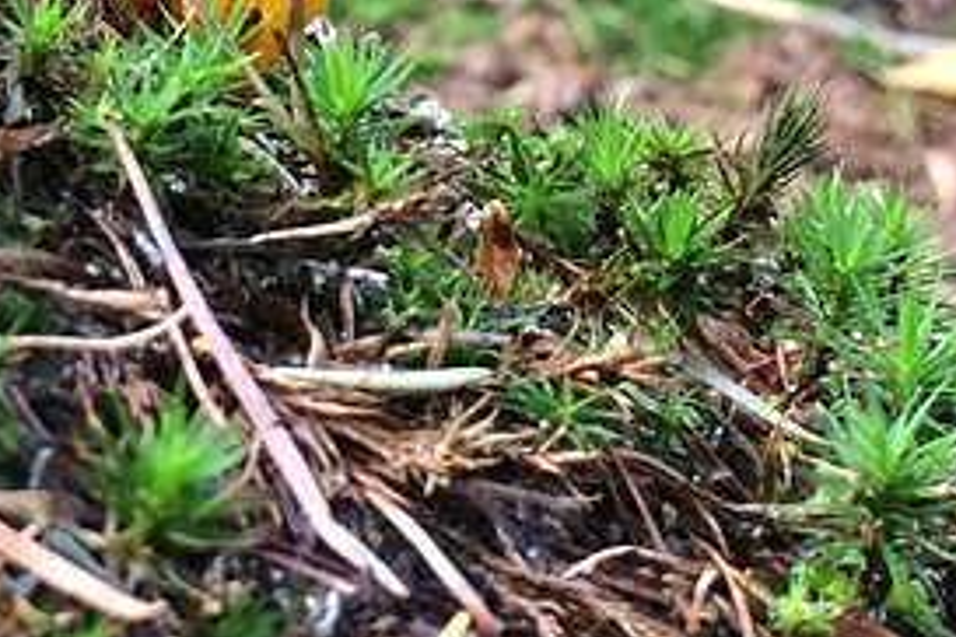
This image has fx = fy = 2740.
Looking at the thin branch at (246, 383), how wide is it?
about 0.003 meters

